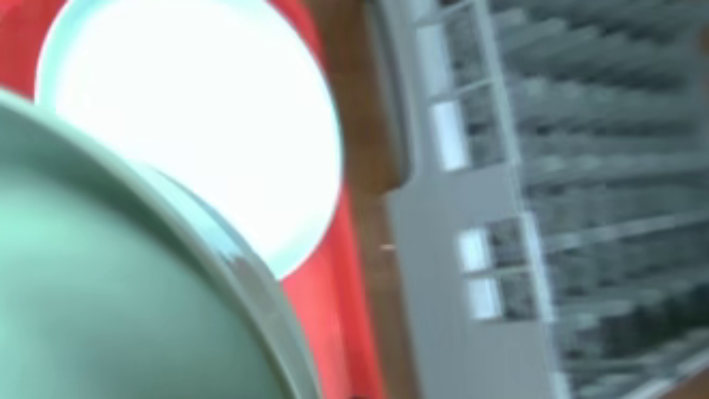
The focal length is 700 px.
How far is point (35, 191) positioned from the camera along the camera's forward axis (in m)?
0.13

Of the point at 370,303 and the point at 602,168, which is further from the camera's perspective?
the point at 602,168

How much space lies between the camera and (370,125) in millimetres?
487

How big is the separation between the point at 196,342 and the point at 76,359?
2.7 centimetres

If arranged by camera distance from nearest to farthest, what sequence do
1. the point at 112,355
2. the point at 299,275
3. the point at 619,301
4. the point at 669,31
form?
the point at 112,355
the point at 299,275
the point at 619,301
the point at 669,31

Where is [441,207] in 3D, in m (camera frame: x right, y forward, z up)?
(0.055, 0.451, -0.005)

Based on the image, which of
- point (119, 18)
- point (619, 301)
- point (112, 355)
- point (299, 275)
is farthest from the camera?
point (619, 301)

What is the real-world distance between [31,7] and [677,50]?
591 mm

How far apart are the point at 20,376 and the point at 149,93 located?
10.02 inches

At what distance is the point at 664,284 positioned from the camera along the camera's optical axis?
62.8cm

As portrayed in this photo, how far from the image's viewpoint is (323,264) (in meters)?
0.43

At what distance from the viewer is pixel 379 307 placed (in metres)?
0.46

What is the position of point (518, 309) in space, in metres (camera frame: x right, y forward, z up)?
(0.098, 0.421, -0.066)

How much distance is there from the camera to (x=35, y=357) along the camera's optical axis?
0.13 metres

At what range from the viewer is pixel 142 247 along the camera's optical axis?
4.80 inches

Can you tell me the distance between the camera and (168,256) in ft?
0.40

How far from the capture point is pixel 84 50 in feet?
1.12

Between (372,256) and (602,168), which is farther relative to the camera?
(602,168)

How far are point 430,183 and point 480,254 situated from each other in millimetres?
56

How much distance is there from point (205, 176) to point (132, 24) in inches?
3.54

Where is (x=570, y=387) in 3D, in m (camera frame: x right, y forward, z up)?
(0.141, 0.464, -0.123)

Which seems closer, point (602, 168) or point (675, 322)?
point (602, 168)

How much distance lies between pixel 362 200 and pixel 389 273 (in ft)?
0.17
